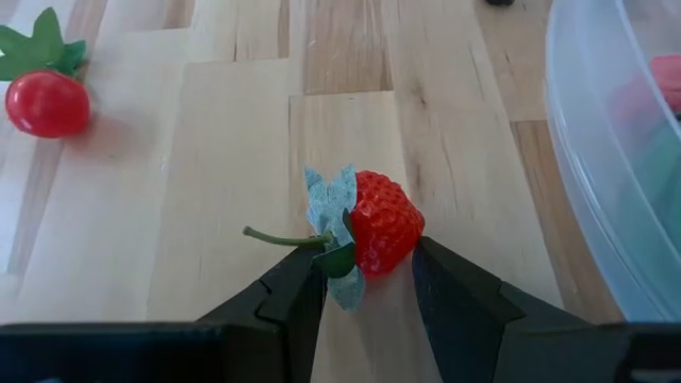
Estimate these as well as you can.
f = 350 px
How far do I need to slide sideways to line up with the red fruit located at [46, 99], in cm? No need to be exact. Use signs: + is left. 12
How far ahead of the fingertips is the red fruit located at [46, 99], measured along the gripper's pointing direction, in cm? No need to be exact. 3
